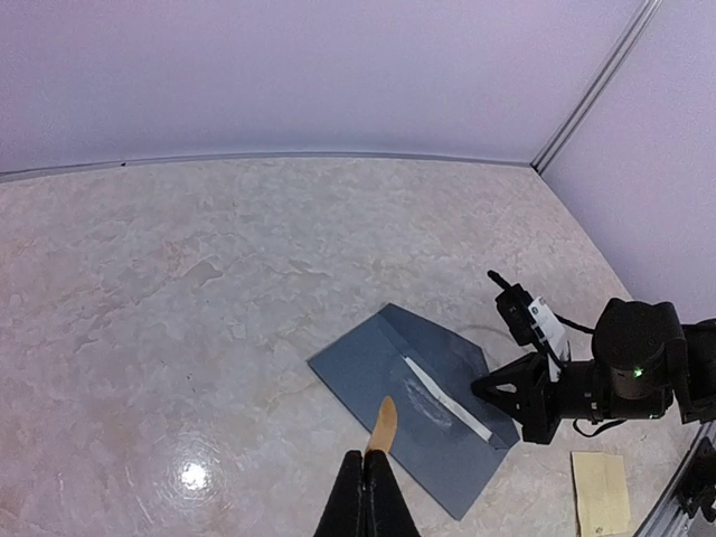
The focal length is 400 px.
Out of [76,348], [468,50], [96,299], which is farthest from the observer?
[468,50]

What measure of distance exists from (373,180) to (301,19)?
269mm

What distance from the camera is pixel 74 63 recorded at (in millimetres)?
331

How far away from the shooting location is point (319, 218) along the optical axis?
51.3cm

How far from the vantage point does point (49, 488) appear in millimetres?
218

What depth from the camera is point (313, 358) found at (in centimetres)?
38.7

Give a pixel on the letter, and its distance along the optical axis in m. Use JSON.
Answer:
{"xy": [446, 398], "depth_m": 0.409}

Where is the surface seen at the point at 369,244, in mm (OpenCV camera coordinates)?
(13, -32, 515)

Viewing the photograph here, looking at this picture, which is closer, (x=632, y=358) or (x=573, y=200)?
(x=632, y=358)

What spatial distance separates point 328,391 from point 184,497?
170 mm

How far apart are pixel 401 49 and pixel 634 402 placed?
0.532 metres

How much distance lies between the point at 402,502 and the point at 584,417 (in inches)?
12.66

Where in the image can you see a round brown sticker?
(384, 422)

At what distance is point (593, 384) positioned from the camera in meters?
0.292

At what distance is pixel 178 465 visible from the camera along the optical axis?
10.94 inches

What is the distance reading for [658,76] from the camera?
0.610 m

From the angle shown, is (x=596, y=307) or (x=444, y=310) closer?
(x=444, y=310)

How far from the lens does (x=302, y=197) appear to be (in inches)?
20.76

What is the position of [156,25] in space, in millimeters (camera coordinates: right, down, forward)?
(-232, -279, 350)
